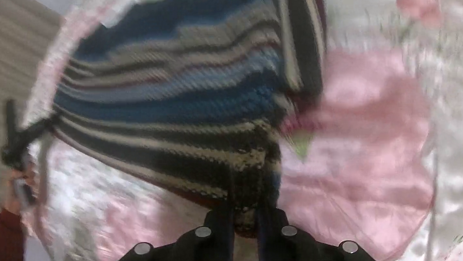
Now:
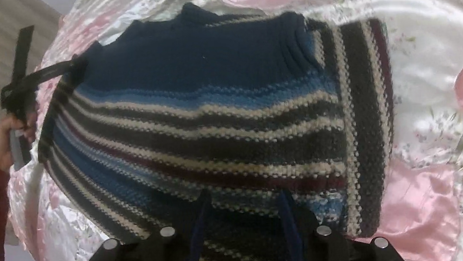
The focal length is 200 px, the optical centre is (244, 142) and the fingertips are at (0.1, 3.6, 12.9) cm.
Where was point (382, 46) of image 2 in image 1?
out of view
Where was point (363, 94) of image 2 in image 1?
[298, 14]
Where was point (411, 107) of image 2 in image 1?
[354, 15]
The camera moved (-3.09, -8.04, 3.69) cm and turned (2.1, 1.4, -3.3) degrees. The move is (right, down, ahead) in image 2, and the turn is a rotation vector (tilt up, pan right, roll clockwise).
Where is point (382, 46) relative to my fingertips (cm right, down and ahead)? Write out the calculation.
Match in image 1: out of view, so can't triangulate
Depth by eye ≈ 11.5 cm
Right of the camera ≈ 10.8 cm
Down from the camera ≈ -7.5 cm
Offset = (right, down, depth) - fingertips = (10.8, -7.5, 11.5) - (0.1, 3.6, 12.9) = (10.7, -11.1, -1.4) cm
Between the fingers? no
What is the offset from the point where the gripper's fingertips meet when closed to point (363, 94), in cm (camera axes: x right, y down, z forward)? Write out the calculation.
Match in image 1: (298, 14)
Lens distortion: too large to triangulate
Depth by eye ≈ 12.0 cm
Right of the camera ≈ 8.4 cm
Down from the camera ≈ -3.4 cm
Offset = (right, down, depth) - fingertips = (8.4, -3.4, 12.0) - (0.1, 3.6, 12.9) = (8.3, -7.0, -0.9) cm
Between the fingers? no
